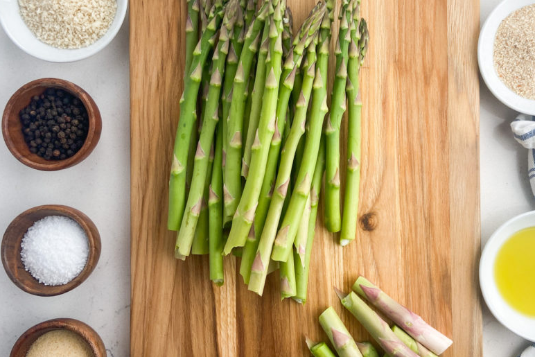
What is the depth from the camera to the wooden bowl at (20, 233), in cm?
52.1
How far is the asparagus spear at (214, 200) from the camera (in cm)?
51.3
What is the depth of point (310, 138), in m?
0.49
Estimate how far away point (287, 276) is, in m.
0.51
